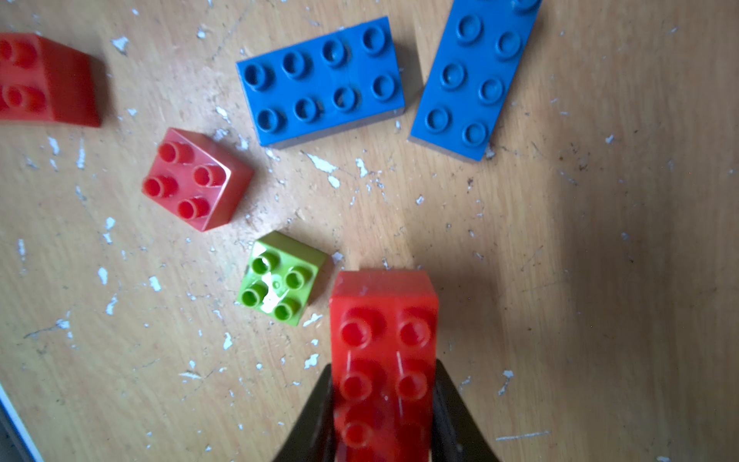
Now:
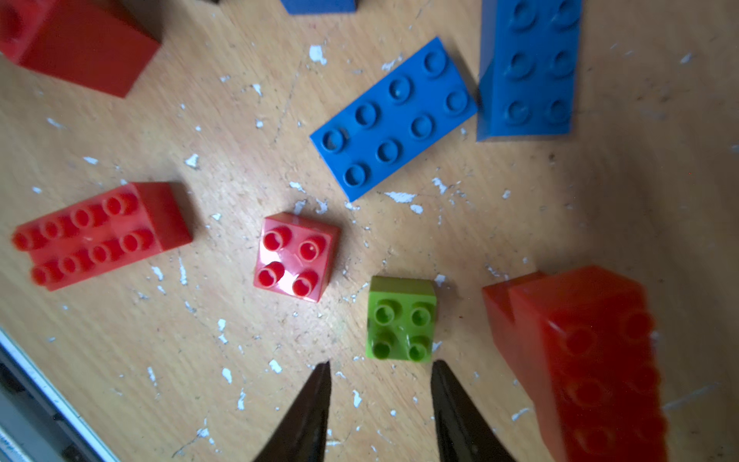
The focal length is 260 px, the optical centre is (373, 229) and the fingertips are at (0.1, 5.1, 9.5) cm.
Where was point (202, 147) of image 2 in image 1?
[134, 33]
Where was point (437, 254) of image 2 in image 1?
[341, 232]
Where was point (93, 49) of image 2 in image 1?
out of view
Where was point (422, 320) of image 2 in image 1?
[298, 285]
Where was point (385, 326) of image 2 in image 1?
[260, 277]
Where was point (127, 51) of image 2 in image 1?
out of view
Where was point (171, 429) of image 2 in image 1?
[30, 309]
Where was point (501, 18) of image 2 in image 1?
[450, 24]
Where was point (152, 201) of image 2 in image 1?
[62, 66]
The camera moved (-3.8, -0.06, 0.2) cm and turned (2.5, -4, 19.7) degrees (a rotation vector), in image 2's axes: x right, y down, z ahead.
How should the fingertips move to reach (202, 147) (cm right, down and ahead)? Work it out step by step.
In image 1: (134, 33)
Lens distortion: small
With the camera's turn undone = (134, 33) rotated by (-2.5, 4, -19.7) degrees = (126, 142)
Shift in x = 126 − 202 = -76 px
Pixels from centre = 126 − 373 = -247 px
Depth = (focal length × move right − pixels from centre × move ahead) / shift = (260 × (-3.8) − (-247) × 0.2) / (-76) = (-988 − (-49.4)) / (-76) = -938.6 / (-76) = 12.3 cm
Right of the camera ≈ -8.1 cm
Down from the camera ≈ -3.7 cm
Offset = (right, down, depth) − fingertips = (-8.1, -3.7, 12.3) − (0.1, 5.1, 9.5) = (-8.2, -8.8, 2.8) cm
Between the fingers? no
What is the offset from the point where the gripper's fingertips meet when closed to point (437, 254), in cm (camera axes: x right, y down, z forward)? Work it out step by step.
In image 1: (341, 232)
Lens distortion: small
With the camera's turn undone = (341, 232) rotated by (-2.5, 4, -19.7) degrees = (364, 251)
Shift in x = 364 − 437 = -73 px
Pixels from centre = 364 − 373 = -9 px
Depth = (focal length × move right − pixels from centre × move ahead) / shift = (260 × (-3.8) − (-9) × 0.2) / (-73) = (-988 − (-1.8)) / (-73) = -986.2 / (-73) = 13.5 cm
Right of the camera = (x − centre x) × depth / focal length = (437 − 373) × 13.5 / 260 = 3.3 cm
Down from the camera = (y − centre y) × depth / focal length = (254 − 229) × 13.5 / 260 = 1.3 cm
Offset = (right, down, depth) − fingertips = (3.3, 1.3, 13.5) − (0.1, 5.1, 9.5) = (3.2, -3.8, 4.0) cm
Between the fingers? no
